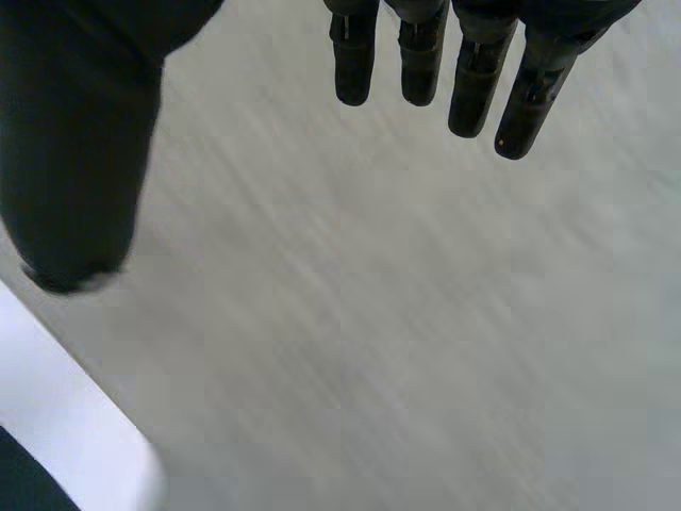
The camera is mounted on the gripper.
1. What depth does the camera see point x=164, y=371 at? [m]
0.552m
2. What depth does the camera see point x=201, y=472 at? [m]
0.593m
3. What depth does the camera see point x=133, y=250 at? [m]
0.513m
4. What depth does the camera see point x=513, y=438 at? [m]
0.672m
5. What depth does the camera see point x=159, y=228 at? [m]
0.511m
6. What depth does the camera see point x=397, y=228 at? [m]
0.559m
